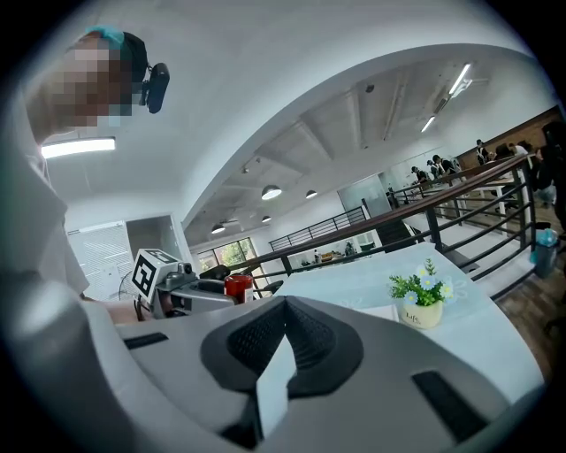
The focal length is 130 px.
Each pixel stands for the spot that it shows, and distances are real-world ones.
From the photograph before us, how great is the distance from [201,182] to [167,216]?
1.211 metres

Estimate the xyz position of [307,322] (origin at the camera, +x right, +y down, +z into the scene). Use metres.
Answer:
(0.014, 0.061, 0.074)

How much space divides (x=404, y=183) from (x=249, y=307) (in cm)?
647.1

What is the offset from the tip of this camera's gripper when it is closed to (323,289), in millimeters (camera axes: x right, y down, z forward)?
(223, 295, 585)

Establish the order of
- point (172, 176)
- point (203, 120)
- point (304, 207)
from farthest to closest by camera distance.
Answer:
1. point (304, 207)
2. point (172, 176)
3. point (203, 120)

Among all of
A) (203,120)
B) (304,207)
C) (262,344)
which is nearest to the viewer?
(262,344)

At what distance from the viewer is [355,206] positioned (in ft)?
17.113

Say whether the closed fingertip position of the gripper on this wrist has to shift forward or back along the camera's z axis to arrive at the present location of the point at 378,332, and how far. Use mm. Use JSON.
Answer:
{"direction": "back", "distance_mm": 61}

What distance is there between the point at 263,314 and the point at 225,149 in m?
1.772

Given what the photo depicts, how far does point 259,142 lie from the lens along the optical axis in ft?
4.202

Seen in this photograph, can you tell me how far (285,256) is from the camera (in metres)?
1.309

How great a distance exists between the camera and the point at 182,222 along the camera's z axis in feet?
7.460

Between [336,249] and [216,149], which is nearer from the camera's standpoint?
[216,149]

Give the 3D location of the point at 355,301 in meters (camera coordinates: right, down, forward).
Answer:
(0.294, 0.309, 0.479)

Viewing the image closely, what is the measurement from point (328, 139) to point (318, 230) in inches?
143.68

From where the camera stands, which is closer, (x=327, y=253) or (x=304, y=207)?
(x=327, y=253)

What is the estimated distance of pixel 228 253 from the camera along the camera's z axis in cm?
574.1

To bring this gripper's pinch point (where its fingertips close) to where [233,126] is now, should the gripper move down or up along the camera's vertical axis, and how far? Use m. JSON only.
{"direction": "up", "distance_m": 1.219}

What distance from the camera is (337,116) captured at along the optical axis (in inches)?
106.72

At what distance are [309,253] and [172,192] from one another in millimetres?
5106

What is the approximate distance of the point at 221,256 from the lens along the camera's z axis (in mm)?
5537

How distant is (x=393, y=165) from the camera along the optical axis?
159.80 inches

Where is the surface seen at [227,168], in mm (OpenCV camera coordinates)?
(-700, -726, 1492)

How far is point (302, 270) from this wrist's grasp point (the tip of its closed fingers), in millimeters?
1157

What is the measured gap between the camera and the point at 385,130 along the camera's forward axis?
339.1 cm

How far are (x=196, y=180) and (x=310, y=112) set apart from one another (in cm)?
281.4

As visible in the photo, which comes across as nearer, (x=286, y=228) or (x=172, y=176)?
(x=172, y=176)
